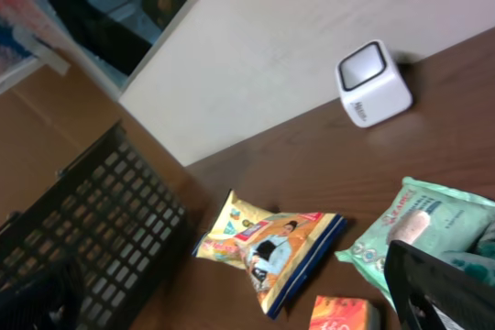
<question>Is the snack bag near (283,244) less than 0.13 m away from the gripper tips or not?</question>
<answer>no</answer>
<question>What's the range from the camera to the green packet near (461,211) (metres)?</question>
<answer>Somewhere near 0.244 m.</answer>
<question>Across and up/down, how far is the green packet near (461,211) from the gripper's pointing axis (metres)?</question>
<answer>Shift 0.193 m to the right and 0.066 m down.</answer>
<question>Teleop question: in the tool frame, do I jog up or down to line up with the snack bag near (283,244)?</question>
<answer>In the gripper frame, the vertical direction toward the snack bag near (283,244) is down.</answer>
